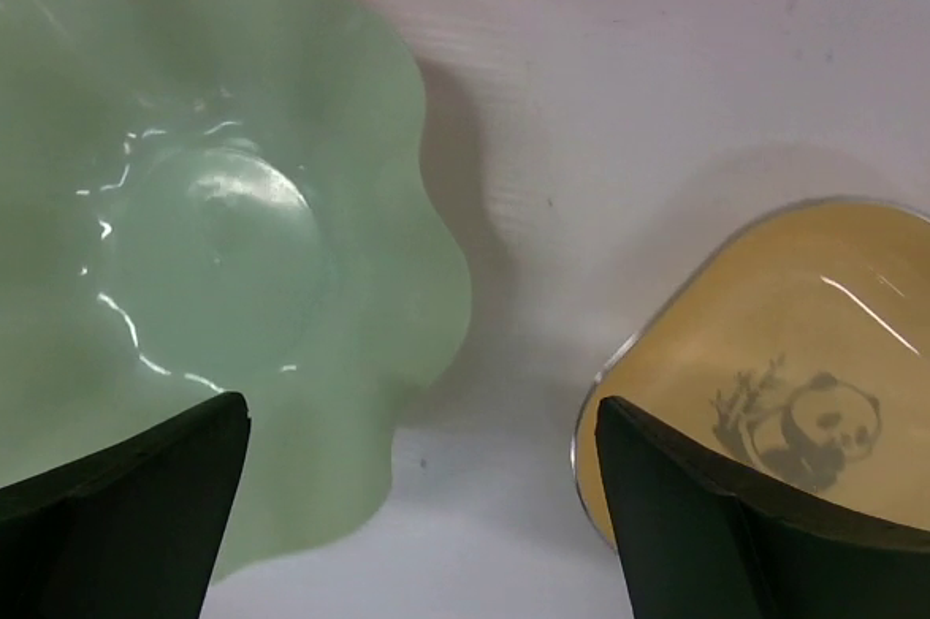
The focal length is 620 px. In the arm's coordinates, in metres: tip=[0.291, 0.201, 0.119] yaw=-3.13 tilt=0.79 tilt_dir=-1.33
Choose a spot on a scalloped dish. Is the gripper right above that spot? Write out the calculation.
Scalloped dish: pixel (178, 239)
Where the gripper would land: (487, 350)
Gap right in the image ≈ -0.135 m
Gap up in the image ≈ 0.044 m
Image right, in the arm's axes = (cos(yaw), sin(yaw)) = (cos(-3.13), sin(-3.13)) = (-1.000, -0.012)
Image up, in the arm's axes = (-sin(yaw), cos(yaw)) = (0.012, -1.000)
Move = gap right × image right + gap up × image up = -0.135 × (-1.000, -0.012) + 0.044 × (0.012, -1.000) = (0.136, -0.042) m
New position = tip + move = (0.291, 0.201) + (0.136, -0.042) = (0.427, 0.159) m
Length of the move = √(0.136² + (-0.042)²) = 0.142 m
Lined up (within 0.02 m)? 0.142 ≥ 0.02, so no
